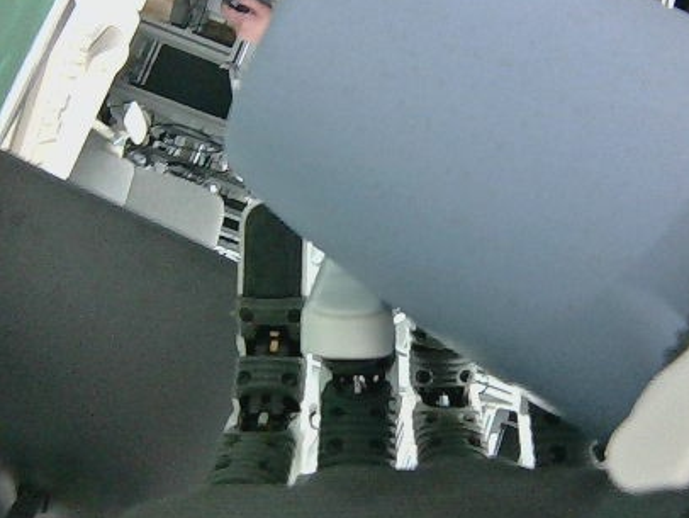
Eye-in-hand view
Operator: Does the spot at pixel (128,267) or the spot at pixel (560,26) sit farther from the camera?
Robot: spot at pixel (128,267)
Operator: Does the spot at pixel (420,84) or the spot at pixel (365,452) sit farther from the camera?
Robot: spot at pixel (365,452)
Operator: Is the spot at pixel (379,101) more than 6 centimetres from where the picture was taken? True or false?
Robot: True
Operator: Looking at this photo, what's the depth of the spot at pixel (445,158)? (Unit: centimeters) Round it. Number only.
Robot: 10
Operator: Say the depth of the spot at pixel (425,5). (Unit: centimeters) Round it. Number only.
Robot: 11
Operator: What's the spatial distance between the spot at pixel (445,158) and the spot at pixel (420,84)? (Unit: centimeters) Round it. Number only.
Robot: 1
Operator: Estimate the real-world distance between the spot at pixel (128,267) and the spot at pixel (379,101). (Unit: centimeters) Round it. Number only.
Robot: 46
